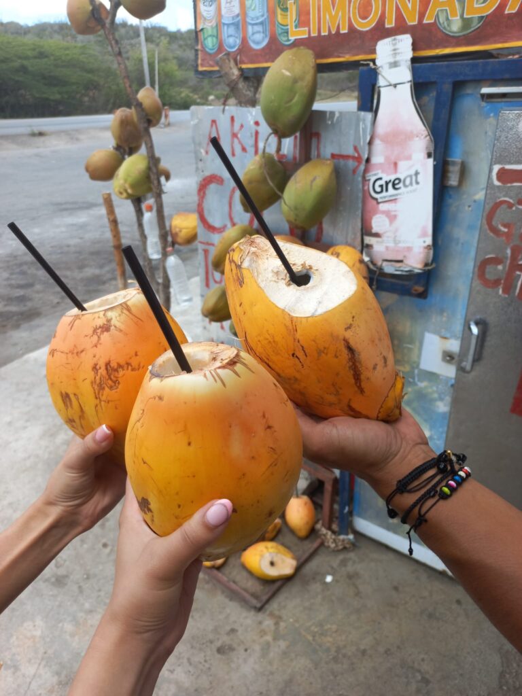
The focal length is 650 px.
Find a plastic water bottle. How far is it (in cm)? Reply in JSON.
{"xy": [151, 232], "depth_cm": 217.0}
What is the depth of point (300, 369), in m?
0.623
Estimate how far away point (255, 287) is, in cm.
63.3
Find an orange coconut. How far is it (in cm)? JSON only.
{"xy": [213, 444], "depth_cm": 52.2}
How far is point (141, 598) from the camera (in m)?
0.552
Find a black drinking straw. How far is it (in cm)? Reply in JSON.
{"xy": [257, 213], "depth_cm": 59.6}
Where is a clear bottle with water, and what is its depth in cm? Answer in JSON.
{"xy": [178, 281], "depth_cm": 219.0}
